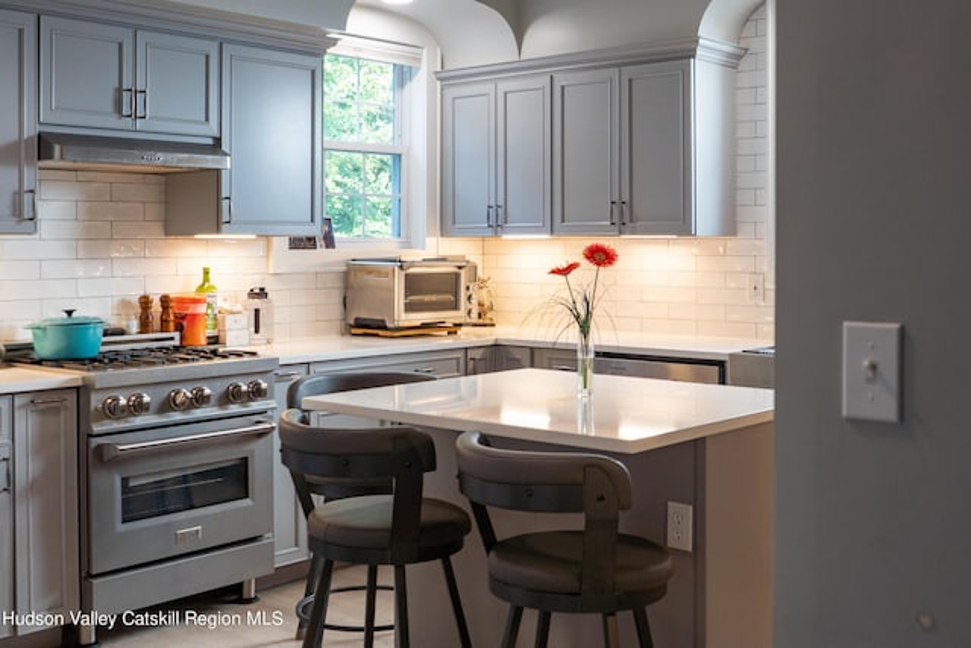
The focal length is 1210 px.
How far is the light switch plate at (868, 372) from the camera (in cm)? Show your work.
Edge pixels: (874, 322), (872, 422)
Physical span: about 12.4 cm
Span in pixels = sqrt((874 - 872)^2 + (422 - 322)^2) = 100 px
Depth = focal length * physical span / span in pixels = 1210 * 12.4 / 100 = 150.0 cm
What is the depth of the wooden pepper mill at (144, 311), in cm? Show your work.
Edge pixels: (145, 293), (145, 333)
Physical span: about 17.1 cm
Span in pixels = 333 - 293 = 40 px
Depth = focal length * physical span / span in pixels = 1210 * 17.1 / 40 = 517.3 cm
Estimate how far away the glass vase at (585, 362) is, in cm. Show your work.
Edge pixels: (582, 334), (582, 398)
Physical span: about 19.0 cm
Span in pixels = 398 - 334 = 64 px
Depth = focal length * physical span / span in pixels = 1210 * 19.0 / 64 = 359.2 cm
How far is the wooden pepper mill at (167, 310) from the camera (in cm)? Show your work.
Edge pixels: (168, 294), (167, 332)
Physical span: about 16.5 cm
Span in pixels = sqrt((168 - 167)^2 + (332 - 294)^2) = 38 px
Depth = focal length * physical span / span in pixels = 1210 * 16.5 / 38 = 525.4 cm
